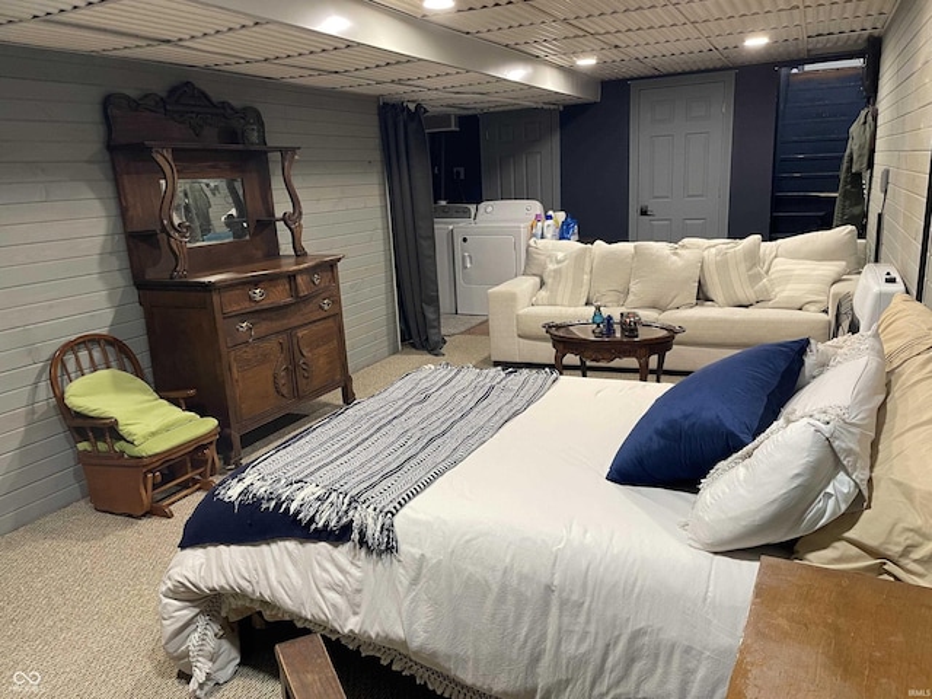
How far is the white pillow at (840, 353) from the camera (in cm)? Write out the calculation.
Opposite edges: (797, 384), (878, 337)
Physical span ~ 26.1 cm
Span in pixels = sqrt((878 - 797)**2 + (384 - 337)**2) = 94 px
Focal length ~ 700 px
Distance = focal length * physical span / span in pixels = 700 * 26.1 / 94 = 194.4 cm
